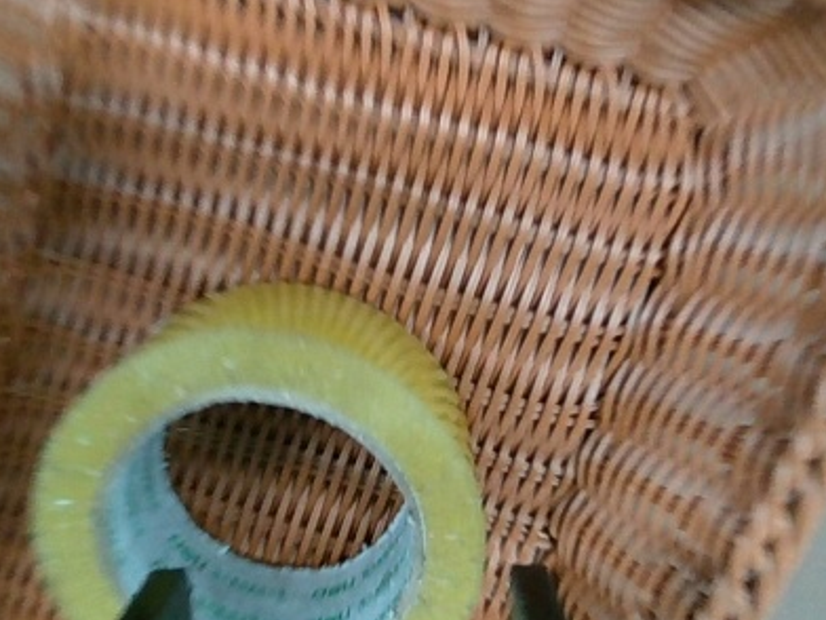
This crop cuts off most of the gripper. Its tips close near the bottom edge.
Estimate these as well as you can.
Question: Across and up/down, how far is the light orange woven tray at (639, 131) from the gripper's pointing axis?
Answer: right: 7.5 centimetres, up: 9.9 centimetres

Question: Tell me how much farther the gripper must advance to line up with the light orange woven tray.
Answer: approx. 6.5 centimetres

